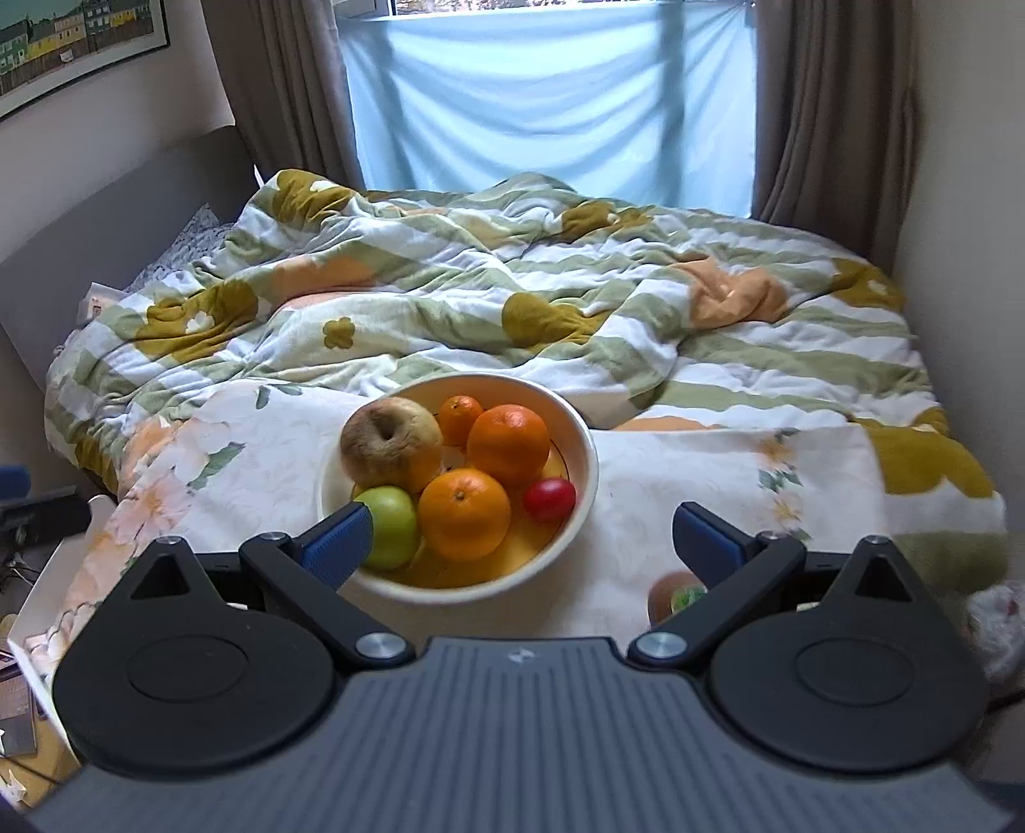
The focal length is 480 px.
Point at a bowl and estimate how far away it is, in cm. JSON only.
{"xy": [571, 435], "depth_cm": 33.5}
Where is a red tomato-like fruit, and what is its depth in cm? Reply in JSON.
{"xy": [549, 502], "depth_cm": 29.3}
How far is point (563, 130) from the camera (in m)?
1.284
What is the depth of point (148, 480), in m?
0.359
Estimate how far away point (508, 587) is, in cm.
24.5
